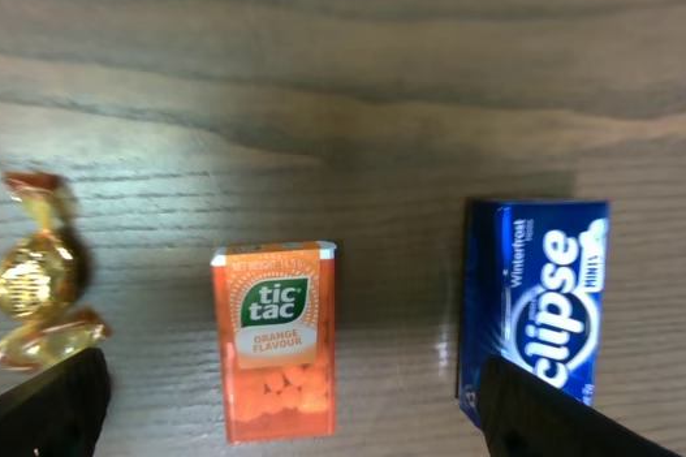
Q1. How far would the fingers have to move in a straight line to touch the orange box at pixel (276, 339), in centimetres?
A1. approx. 3.4 centimetres

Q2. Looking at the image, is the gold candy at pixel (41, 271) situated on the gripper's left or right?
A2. left

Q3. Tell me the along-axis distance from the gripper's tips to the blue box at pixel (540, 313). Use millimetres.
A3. approx. 38 millimetres

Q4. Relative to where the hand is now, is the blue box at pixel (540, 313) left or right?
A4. right

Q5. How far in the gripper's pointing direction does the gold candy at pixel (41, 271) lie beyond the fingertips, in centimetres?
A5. approx. 3.0 centimetres

